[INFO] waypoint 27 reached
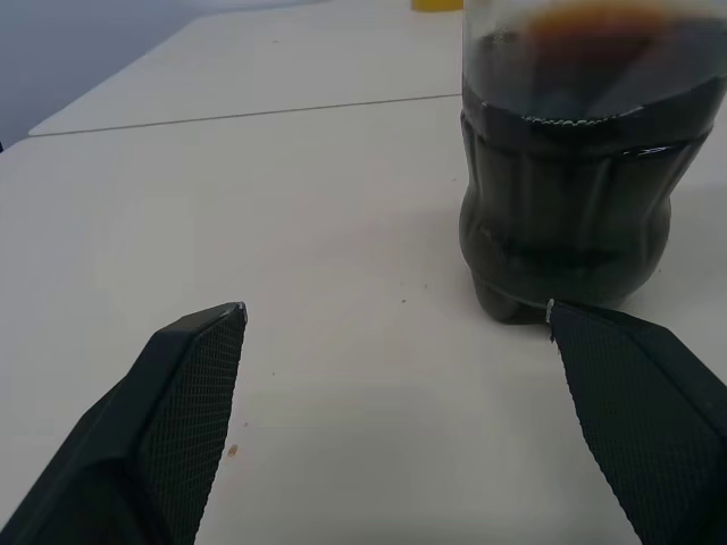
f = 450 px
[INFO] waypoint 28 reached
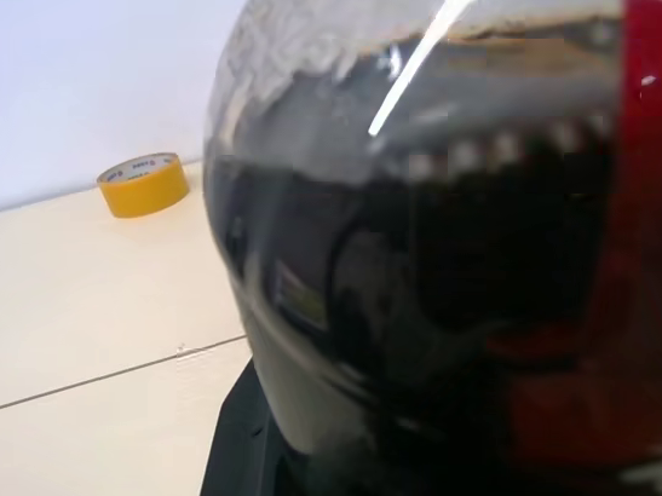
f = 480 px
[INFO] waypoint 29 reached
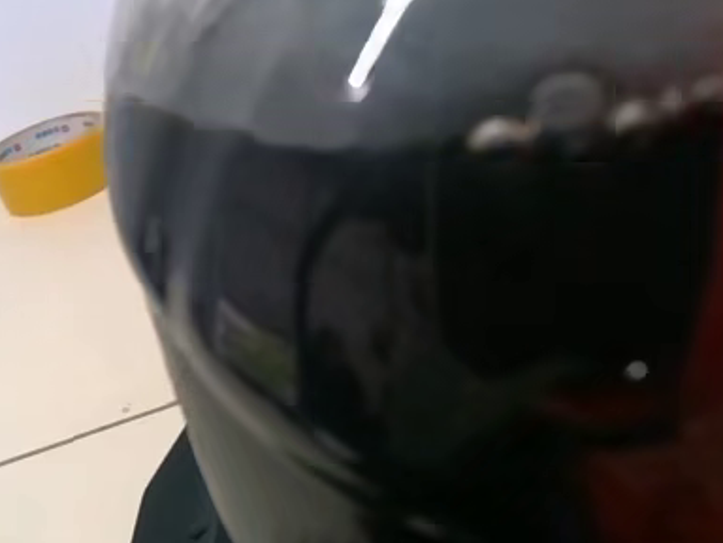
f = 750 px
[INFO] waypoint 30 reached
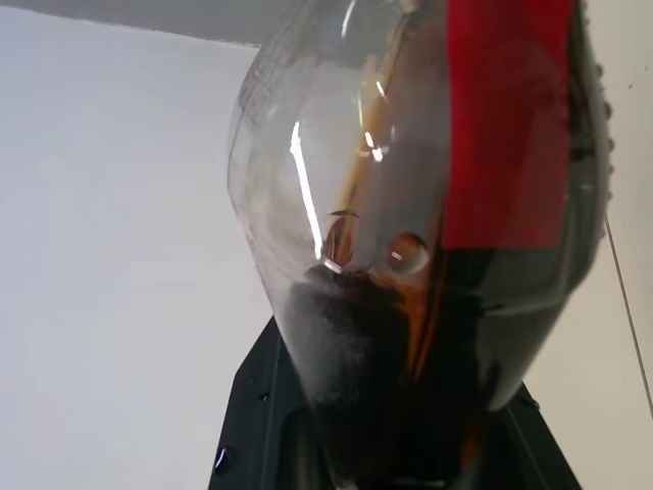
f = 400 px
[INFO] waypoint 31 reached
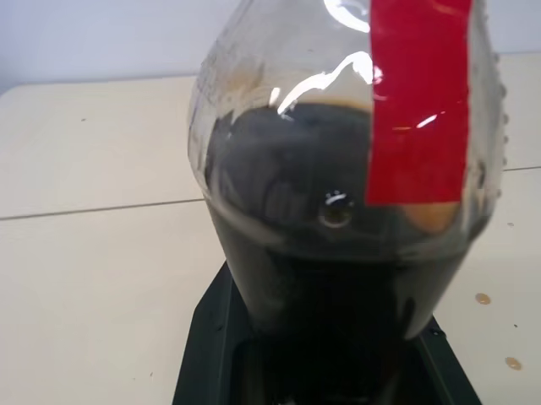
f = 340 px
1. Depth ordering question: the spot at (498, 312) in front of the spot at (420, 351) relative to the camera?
no
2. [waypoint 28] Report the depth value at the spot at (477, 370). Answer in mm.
82 mm
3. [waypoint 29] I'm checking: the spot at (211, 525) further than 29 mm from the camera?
yes
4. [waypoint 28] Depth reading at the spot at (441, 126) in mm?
146 mm
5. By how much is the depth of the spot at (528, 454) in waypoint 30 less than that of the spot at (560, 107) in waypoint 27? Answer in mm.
35 mm
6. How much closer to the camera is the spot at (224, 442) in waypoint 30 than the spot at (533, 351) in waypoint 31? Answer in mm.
77 mm
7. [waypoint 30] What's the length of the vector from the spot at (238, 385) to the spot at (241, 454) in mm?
13 mm
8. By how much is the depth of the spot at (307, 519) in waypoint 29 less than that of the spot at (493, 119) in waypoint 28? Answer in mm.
85 mm
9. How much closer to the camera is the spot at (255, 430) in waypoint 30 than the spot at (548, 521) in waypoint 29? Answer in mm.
20 mm
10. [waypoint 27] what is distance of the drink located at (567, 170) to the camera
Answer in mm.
103 mm
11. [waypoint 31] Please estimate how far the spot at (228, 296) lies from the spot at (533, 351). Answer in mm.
141 mm
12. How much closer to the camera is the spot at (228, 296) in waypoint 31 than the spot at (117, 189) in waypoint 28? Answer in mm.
376 mm
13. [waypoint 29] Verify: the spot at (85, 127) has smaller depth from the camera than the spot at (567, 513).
no
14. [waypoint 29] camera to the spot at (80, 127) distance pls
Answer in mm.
488 mm
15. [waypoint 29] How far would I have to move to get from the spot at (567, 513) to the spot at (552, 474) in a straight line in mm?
4 mm
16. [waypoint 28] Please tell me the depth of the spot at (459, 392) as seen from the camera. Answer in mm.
79 mm
